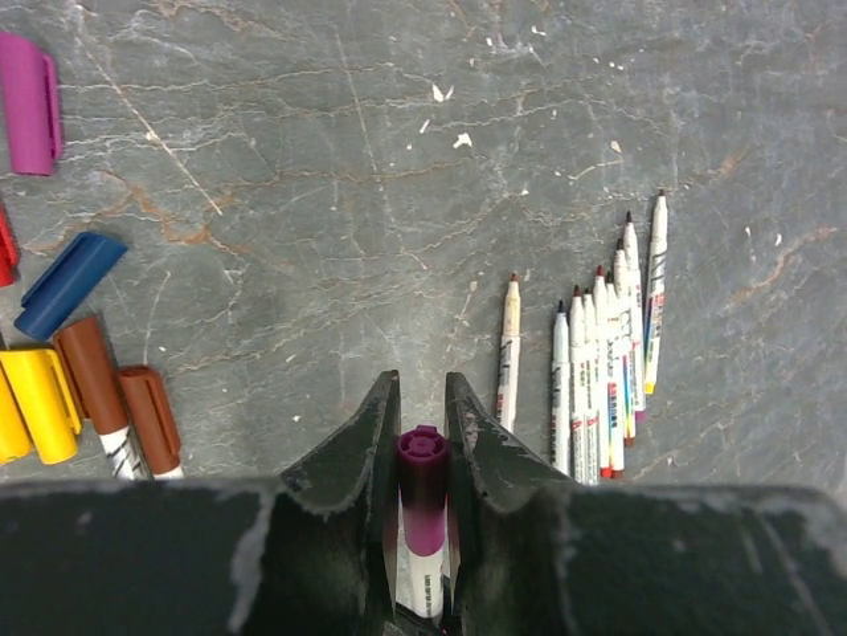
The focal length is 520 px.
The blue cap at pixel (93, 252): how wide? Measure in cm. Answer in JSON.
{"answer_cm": 1.5}

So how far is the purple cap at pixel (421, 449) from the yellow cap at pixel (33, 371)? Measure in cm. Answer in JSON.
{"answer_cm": 14.2}

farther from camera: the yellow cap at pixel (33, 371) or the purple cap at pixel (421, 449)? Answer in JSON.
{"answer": "yellow cap"}

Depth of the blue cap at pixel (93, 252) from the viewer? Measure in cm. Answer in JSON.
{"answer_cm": 17.5}

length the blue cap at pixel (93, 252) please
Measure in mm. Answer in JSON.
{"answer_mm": 41}

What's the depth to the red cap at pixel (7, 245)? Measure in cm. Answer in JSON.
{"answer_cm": 16.7}

